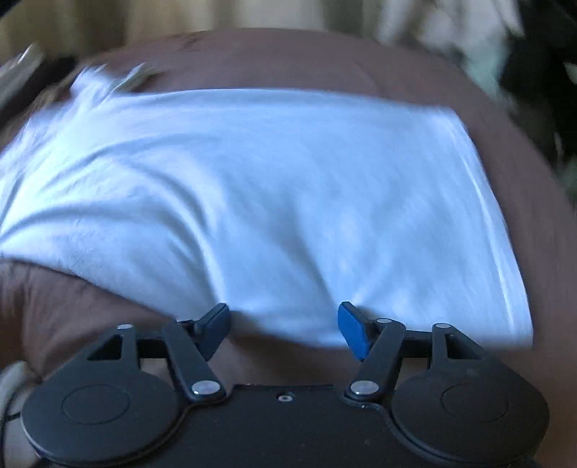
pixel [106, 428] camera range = 36 millimeters.
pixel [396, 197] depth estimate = 181 millimeters.
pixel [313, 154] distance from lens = 195 millimeters.
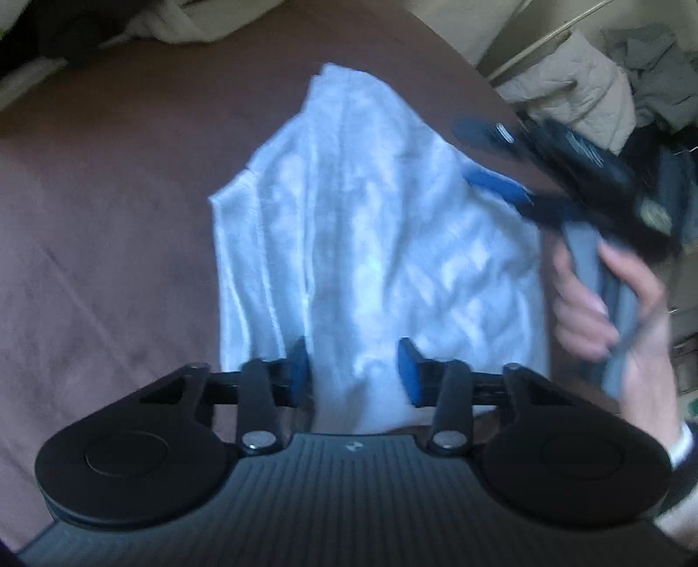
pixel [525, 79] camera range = 942 millimeters.
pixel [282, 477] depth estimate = 53 millimeters.
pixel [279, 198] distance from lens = 183 millimeters.
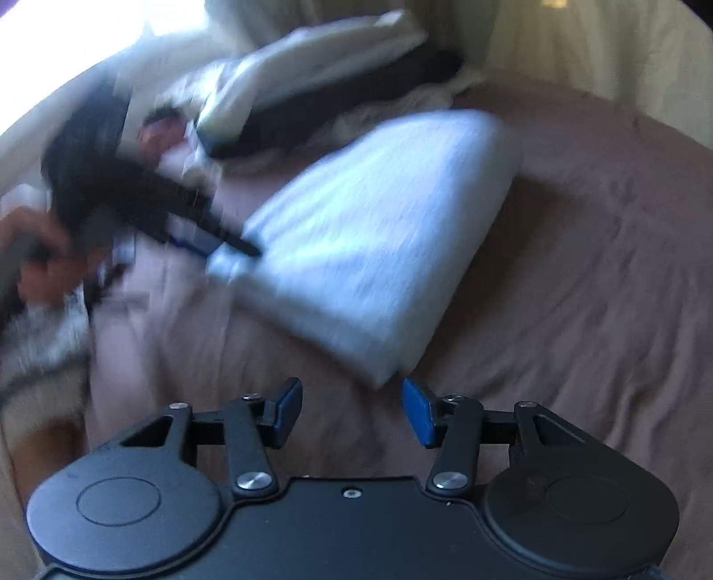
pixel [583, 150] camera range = 274 millimeters.
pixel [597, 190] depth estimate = 228 millimeters.
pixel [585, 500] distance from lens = 42 millimeters.
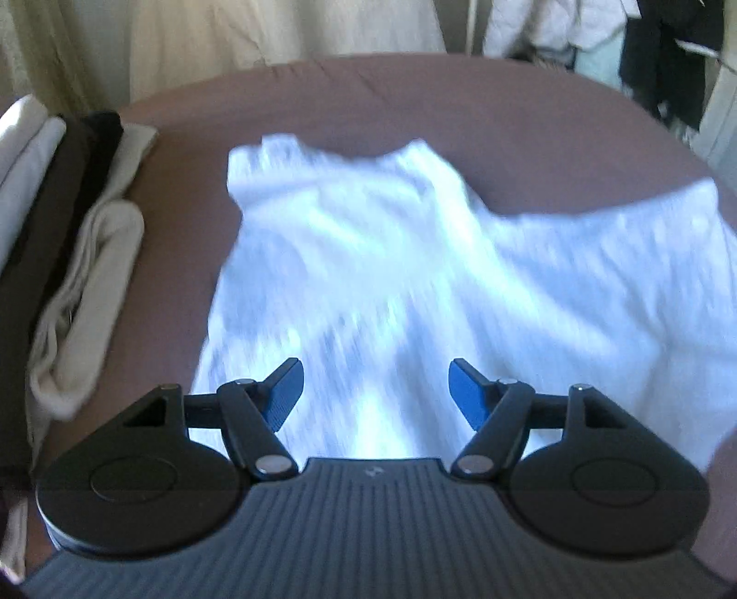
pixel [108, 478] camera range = 49 millimeters.
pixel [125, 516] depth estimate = 41 millimeters.
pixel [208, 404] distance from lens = 91 millimeters.
